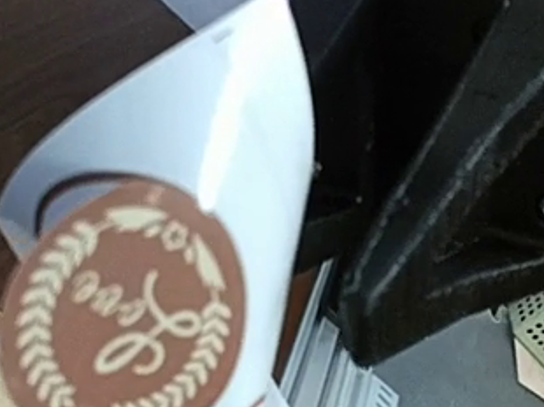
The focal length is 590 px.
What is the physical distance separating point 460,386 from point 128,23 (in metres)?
0.55

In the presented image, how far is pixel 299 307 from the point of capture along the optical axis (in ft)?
1.74

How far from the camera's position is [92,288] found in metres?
0.06

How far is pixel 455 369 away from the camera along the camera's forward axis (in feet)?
2.11

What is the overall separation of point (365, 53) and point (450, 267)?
0.175 ft

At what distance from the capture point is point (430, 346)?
0.64 m

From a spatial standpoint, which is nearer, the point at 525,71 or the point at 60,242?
the point at 60,242

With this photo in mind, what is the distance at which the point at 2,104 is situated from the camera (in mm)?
425

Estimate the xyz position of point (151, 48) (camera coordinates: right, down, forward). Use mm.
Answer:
(-128, -167, 610)

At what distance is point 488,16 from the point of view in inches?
4.69

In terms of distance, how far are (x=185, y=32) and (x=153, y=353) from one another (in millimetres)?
663

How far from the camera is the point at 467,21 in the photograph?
4.82 inches

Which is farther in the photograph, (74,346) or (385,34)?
(385,34)

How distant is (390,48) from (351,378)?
0.43m

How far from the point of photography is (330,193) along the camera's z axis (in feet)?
0.47

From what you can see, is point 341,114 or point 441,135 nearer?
point 441,135

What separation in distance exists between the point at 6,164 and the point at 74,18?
222 millimetres

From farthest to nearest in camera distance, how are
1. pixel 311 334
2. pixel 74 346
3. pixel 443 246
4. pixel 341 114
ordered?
1. pixel 311 334
2. pixel 341 114
3. pixel 443 246
4. pixel 74 346

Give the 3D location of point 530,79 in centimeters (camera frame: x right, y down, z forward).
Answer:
(4.5, -2.1, 9.3)

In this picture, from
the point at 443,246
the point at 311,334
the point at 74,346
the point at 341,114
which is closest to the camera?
the point at 74,346

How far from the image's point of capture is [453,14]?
0.12m

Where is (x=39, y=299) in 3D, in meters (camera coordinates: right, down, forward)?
(-0.024, 0.010, 0.057)
